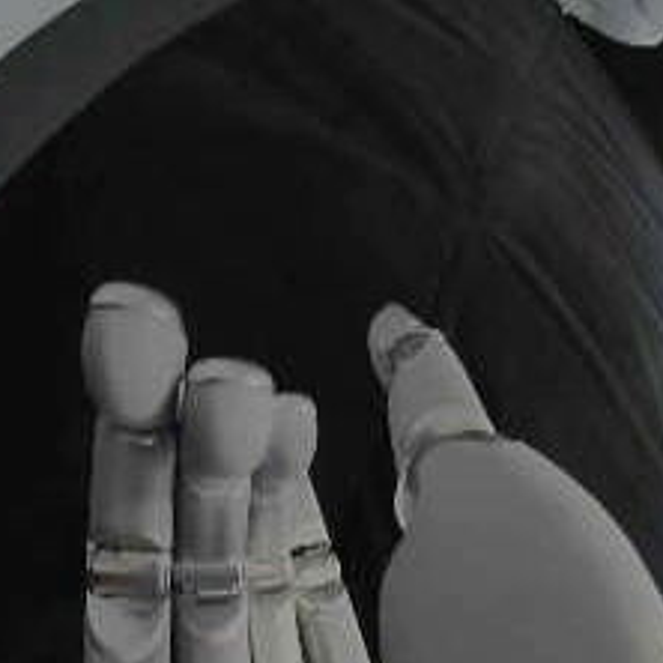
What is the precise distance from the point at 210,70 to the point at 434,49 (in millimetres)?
725

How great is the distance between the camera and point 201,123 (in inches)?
29.62

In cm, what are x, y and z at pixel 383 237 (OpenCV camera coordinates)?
(10.3, -15.5, 82.2)

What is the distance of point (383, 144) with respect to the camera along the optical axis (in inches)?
36.43

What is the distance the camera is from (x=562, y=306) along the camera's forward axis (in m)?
1.002

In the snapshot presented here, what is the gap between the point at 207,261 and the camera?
2.160 feet

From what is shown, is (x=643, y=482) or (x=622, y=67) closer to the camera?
(x=643, y=482)

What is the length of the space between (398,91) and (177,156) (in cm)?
59.8

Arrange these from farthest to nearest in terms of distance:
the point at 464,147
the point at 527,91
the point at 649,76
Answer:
the point at 649,76 → the point at 527,91 → the point at 464,147

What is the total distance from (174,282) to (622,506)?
1124 mm

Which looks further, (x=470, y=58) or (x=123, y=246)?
(x=470, y=58)

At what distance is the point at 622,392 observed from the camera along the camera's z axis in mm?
1002

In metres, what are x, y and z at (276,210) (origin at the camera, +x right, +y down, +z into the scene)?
(-0.102, -0.180, 0.747)

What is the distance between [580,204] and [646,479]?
783mm

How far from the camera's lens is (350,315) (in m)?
0.727

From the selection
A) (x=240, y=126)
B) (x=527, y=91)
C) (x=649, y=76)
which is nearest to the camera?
(x=240, y=126)

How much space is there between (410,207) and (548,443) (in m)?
0.523

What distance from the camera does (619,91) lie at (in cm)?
207.3

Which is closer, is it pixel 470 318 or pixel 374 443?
pixel 374 443

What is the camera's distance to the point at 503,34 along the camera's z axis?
4.840 feet

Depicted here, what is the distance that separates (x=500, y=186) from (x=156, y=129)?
851mm

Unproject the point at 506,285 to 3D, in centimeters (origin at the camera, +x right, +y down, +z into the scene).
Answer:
(41.5, -10.5, 92.5)

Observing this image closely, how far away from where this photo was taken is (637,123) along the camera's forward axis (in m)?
2.031
